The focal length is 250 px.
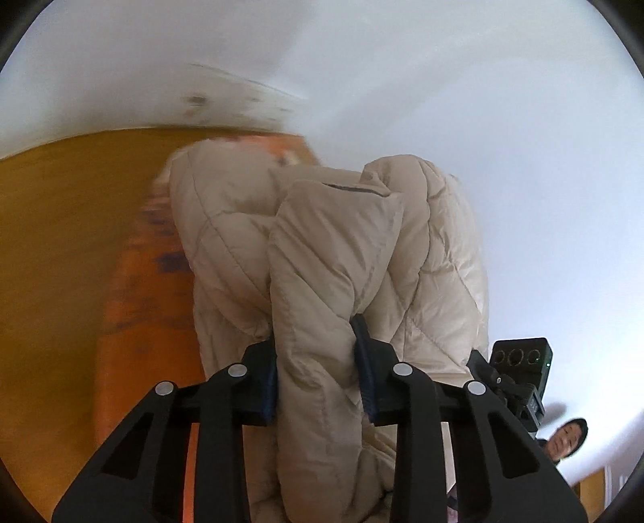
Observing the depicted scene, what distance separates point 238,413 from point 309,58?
1.356 ft

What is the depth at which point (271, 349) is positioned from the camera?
9.0cm

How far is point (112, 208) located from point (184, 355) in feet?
0.438

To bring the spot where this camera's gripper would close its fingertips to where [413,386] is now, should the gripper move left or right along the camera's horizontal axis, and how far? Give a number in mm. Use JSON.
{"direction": "right", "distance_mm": 29}

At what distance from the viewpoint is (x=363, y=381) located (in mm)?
78

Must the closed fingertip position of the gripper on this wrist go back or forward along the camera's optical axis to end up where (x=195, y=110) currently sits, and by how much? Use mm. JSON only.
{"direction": "forward", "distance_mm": 113}

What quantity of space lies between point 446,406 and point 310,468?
54mm

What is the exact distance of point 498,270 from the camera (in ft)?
1.682

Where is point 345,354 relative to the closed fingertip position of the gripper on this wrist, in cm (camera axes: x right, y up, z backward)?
(1.0, 0.1, 4.0)

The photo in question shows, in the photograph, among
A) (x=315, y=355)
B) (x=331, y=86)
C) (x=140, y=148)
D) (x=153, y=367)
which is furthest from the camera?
(x=331, y=86)

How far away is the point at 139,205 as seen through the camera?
168mm

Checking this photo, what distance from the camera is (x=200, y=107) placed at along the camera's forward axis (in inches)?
9.66

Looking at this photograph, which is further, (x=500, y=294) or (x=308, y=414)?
(x=500, y=294)

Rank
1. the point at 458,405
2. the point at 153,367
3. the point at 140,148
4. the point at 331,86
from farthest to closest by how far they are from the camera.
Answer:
the point at 331,86
the point at 140,148
the point at 153,367
the point at 458,405

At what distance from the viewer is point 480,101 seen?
1.223 feet

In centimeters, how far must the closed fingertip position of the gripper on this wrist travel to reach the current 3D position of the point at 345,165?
52.9

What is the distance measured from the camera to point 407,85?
427mm

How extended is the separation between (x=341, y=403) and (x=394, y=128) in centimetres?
57.1

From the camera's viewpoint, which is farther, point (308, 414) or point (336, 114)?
point (336, 114)

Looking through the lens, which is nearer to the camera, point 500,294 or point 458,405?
point 458,405

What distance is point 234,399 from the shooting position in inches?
2.53

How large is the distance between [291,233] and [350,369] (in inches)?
2.39

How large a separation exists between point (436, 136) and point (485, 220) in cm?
22.6

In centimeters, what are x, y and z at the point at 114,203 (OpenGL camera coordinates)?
(-17.2, 5.2, -14.9)

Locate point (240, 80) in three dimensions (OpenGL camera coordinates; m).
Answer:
(-0.104, 0.243, -0.246)

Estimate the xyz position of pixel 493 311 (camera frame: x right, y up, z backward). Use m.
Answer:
(0.486, -0.129, -0.556)

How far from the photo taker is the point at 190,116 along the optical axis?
248 millimetres
